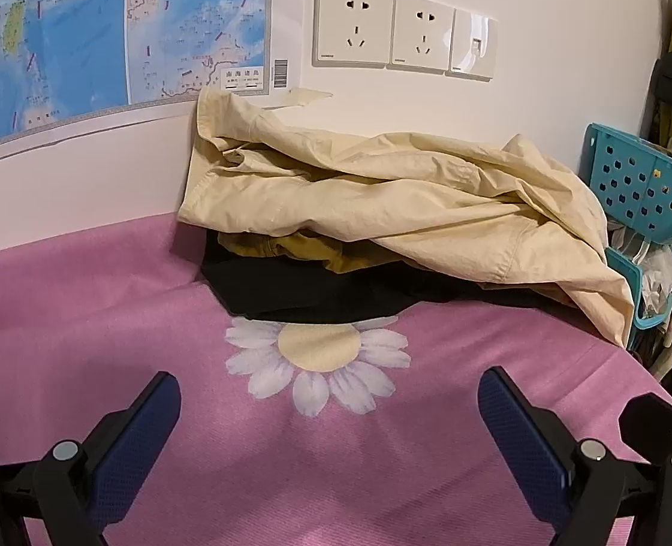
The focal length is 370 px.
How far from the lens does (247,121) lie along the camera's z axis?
310 millimetres

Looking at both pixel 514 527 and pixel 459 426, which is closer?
pixel 514 527

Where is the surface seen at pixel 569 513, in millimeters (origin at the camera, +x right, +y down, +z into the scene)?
(49, 50, 53)

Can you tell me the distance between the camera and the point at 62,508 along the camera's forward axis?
4.6cm

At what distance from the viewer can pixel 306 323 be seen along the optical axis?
319mm

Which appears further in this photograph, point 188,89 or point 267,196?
point 188,89

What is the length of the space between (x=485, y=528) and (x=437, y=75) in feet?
1.80

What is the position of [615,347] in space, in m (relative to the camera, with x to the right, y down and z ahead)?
(0.296, 0.080, 0.303)

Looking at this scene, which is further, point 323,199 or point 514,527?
point 323,199

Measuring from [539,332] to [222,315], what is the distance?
30.3 centimetres

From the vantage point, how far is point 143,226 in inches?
14.20

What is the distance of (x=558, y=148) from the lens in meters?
0.65

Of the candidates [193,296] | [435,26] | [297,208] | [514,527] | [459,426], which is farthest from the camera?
[435,26]

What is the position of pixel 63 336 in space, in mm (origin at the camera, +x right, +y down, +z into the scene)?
(-261, 62, 281)

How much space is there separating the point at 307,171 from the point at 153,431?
262mm

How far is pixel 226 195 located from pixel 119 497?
10.71 inches

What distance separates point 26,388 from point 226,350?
0.632 feet

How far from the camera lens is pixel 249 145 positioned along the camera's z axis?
325mm

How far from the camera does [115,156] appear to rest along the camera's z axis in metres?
0.35

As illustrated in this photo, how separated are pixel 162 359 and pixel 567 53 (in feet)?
2.83

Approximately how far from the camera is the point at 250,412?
0.24 meters

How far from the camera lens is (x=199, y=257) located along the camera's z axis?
0.37 meters

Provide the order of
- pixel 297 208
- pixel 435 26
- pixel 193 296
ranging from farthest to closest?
pixel 435 26 → pixel 193 296 → pixel 297 208
